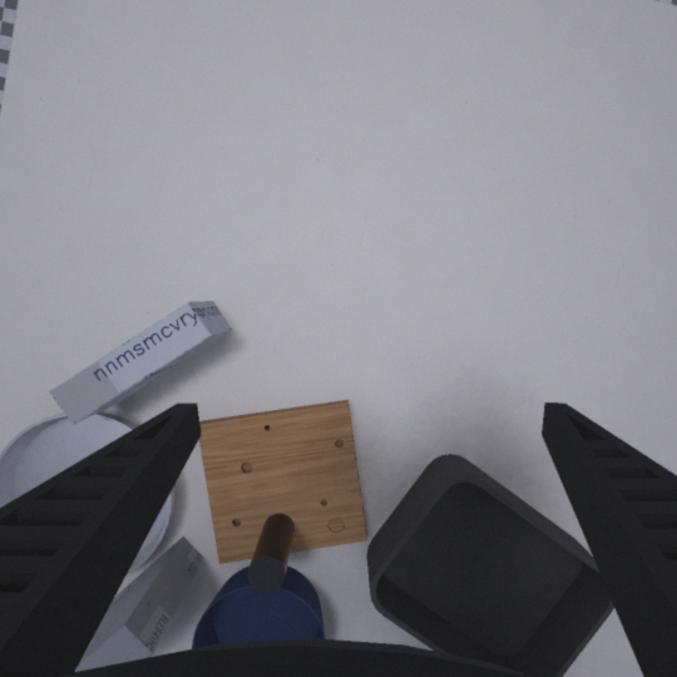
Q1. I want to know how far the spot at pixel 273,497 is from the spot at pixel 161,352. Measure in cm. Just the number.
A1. 13.5

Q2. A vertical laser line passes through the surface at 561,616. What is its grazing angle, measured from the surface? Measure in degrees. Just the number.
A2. 0

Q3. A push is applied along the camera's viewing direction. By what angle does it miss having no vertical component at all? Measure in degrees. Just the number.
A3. 86

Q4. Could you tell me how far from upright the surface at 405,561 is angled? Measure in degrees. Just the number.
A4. 90

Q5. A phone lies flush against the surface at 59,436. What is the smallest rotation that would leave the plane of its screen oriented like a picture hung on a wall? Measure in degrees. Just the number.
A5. 90

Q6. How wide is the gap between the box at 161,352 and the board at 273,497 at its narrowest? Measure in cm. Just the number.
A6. 4.3

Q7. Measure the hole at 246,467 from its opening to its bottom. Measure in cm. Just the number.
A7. 0.7

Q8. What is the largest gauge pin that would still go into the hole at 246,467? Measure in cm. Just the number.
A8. 0.8

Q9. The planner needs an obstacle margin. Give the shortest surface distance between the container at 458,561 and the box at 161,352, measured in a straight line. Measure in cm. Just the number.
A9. 17.6

